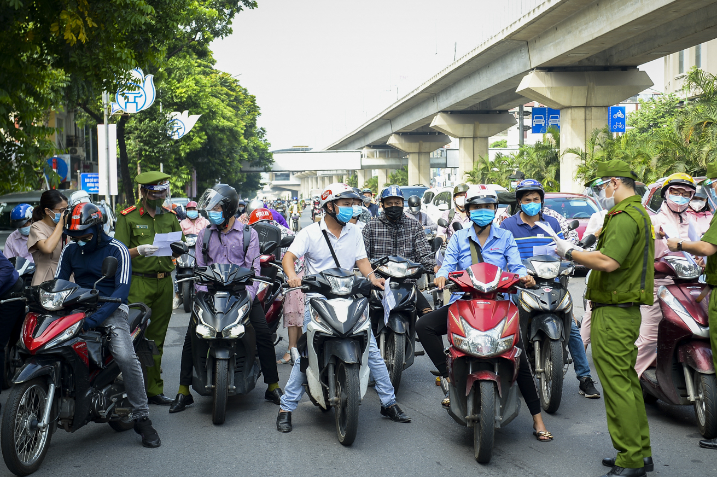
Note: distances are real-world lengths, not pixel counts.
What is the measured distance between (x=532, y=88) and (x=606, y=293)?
29107mm

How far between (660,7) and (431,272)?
1660 centimetres

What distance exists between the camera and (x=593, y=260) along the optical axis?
5133 mm

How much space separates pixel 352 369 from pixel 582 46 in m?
24.5

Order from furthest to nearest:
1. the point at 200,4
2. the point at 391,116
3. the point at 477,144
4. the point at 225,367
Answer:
1. the point at 391,116
2. the point at 477,144
3. the point at 200,4
4. the point at 225,367

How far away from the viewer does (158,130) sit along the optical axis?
3880 cm

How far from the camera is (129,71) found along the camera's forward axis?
13.3 metres

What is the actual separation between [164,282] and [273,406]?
4.81 ft

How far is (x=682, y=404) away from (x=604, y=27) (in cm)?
2153

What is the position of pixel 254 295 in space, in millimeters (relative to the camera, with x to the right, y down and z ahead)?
(-916, 502, 7473)

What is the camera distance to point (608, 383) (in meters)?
5.23

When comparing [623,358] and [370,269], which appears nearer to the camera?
[623,358]

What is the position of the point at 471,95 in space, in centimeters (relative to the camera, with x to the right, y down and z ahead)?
(561, -709, 4226)

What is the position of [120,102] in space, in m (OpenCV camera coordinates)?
(-5.57, -3.19, 19.99)

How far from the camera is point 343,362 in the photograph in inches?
239

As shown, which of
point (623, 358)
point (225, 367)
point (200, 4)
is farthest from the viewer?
point (200, 4)

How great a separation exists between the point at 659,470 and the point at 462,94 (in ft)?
129

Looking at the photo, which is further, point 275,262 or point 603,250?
point 275,262

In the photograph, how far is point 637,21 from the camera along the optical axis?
23.9m

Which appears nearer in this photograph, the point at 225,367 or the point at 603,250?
the point at 603,250

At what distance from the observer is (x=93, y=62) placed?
40.2ft

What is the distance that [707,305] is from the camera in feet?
20.4

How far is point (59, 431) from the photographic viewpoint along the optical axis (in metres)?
6.73
